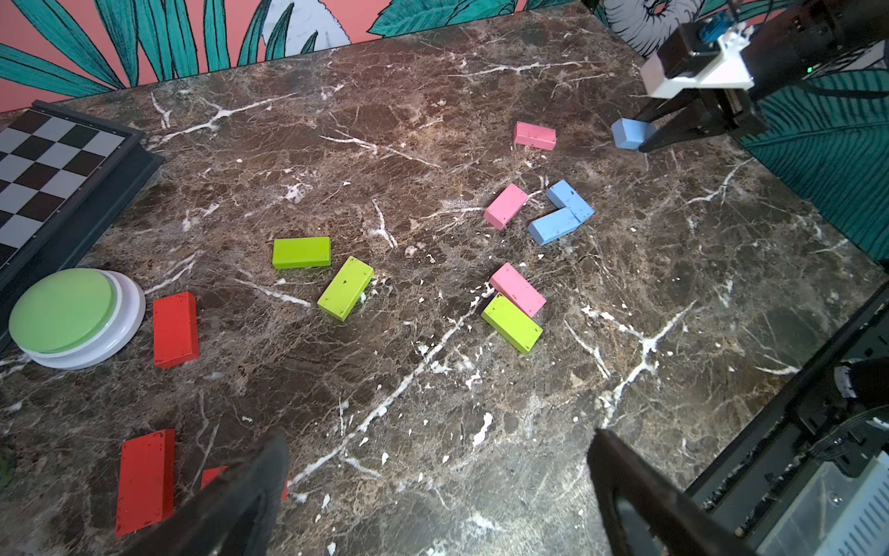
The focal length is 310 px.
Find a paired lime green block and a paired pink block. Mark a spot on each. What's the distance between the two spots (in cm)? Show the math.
Paired lime green block: pixel (341, 296), depth ≈ 32.3 cm
Paired pink block: pixel (507, 281), depth ≈ 35.5 cm
Offset in the image plane ≈ 18.1 cm
Depth offset = 35.5 - 32.3 = 3.2 cm
Straight-line distance = √(offset in the image plane² + depth offset²) = √(18.1² + 3.2²) = 18.4 cm
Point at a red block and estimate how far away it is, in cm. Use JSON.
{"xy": [146, 452], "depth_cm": 24.6}
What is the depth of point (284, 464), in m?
0.096
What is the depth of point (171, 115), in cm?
41.3
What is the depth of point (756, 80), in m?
0.282
